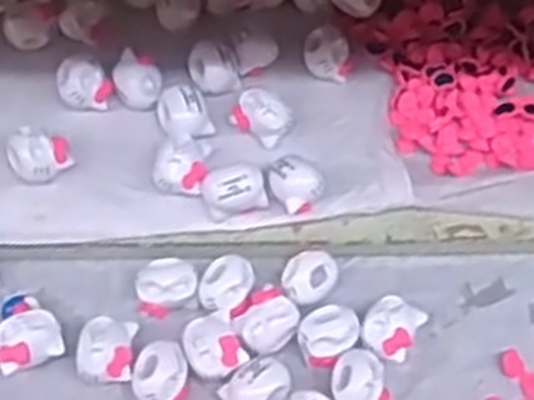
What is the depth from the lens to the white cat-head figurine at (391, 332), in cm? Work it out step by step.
Opposite edges: (408, 302), (378, 355)
Physical size across the view ~ 2.5 cm
Size in the image = sqrt((408 - 378)**2 + (355 - 302)**2) = 61 px
Focal length ~ 1010 px
Depth = focal length * physical size / size in the image = 1010 * 2.5 / 61 = 41.4 cm
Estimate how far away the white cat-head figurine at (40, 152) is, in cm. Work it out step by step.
Opposite edges: (6, 157), (73, 157)
Physical size across the view ~ 2.9 cm
Size in the image = 73 - 6 = 67 px
Depth = focal length * physical size / size in the image = 1010 * 2.9 / 67 = 43.7 cm
